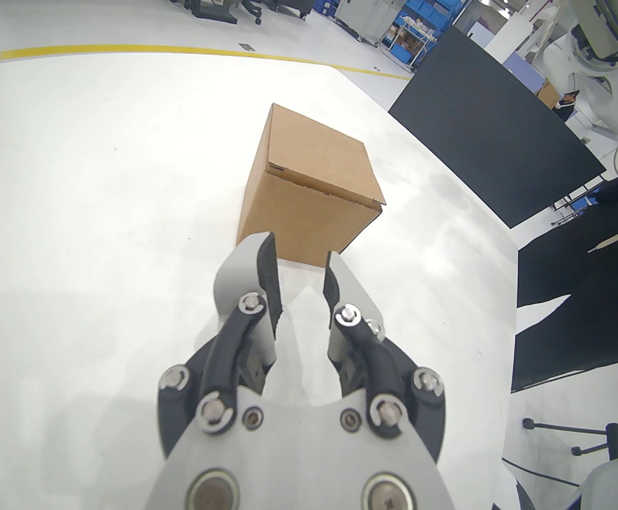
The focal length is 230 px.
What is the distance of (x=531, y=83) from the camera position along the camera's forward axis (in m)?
4.103

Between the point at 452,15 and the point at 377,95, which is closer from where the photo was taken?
the point at 377,95

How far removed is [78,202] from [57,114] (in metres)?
0.106

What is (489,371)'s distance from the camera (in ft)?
0.768

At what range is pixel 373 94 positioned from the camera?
3.057 metres

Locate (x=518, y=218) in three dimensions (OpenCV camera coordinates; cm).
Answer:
(88.8, -16.5, 89.3)

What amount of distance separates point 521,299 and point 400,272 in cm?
67.8

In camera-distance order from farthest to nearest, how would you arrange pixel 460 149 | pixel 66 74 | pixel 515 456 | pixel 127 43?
pixel 127 43
pixel 515 456
pixel 460 149
pixel 66 74

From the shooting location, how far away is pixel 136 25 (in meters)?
1.529

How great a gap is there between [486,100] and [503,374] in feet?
3.270

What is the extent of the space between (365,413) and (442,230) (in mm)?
363

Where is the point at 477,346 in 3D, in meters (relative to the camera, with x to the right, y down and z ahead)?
(0.195, 0.097, 0.247)

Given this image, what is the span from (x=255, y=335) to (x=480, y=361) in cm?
27.4

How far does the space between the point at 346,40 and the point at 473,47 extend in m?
4.936

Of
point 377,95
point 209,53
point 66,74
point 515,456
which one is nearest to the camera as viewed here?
point 66,74

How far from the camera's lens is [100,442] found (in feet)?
0.320

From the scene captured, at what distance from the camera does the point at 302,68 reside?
462 mm

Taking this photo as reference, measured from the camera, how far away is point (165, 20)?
1.743 metres

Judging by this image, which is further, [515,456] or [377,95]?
[377,95]

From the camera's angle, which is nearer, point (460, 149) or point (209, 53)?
point (460, 149)

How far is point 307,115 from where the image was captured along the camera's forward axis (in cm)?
35.8

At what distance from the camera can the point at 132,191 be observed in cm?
17.3

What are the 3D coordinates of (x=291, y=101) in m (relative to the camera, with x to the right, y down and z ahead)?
(-0.015, -0.250, 0.361)
